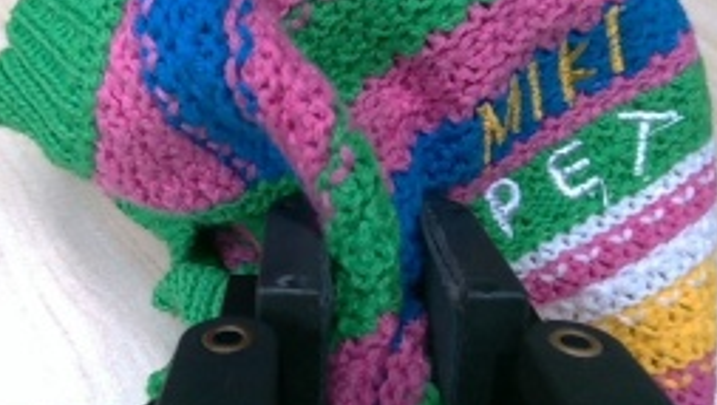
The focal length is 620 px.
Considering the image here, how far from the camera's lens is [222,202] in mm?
92

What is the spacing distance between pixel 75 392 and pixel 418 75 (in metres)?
0.107

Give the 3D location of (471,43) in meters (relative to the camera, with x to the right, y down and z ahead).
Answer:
(0.016, -0.023, 0.090)

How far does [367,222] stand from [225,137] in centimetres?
2.3

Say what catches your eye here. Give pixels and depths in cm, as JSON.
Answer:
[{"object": "knit", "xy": [384, 83], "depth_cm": 9.4}]

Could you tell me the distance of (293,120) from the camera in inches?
3.12

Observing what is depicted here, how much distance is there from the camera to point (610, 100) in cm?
9.4

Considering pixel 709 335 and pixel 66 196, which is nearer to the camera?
pixel 709 335

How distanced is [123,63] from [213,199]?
24mm

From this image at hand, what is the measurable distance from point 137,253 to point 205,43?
0.269ft

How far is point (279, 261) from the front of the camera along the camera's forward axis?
3.02 inches

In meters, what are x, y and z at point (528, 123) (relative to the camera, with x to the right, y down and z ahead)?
(0.025, -0.012, 0.096)

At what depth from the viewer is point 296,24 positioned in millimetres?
87

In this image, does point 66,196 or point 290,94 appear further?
point 66,196

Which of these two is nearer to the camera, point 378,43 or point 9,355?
point 378,43

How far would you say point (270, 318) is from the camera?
7.2 cm

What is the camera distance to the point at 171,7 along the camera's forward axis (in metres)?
0.080

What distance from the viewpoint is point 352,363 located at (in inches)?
3.20
